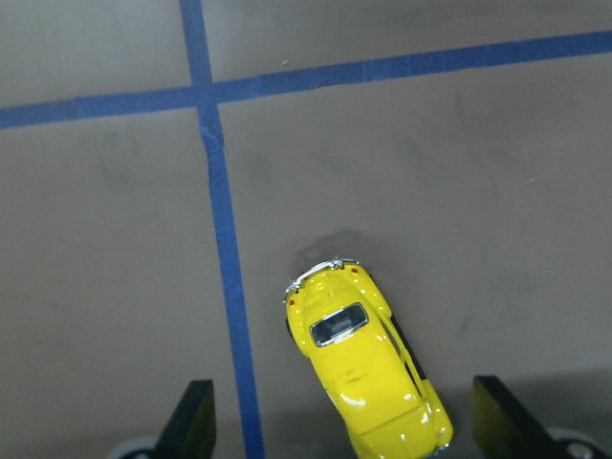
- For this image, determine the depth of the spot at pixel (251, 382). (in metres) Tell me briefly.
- Roughly 0.234 meters.
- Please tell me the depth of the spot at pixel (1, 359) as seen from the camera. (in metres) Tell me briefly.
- That's 0.233 meters.
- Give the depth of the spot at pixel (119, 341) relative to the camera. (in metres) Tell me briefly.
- About 0.232 meters from the camera.
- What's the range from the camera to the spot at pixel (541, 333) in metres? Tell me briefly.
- The spot at pixel (541, 333) sits about 0.229 meters away.
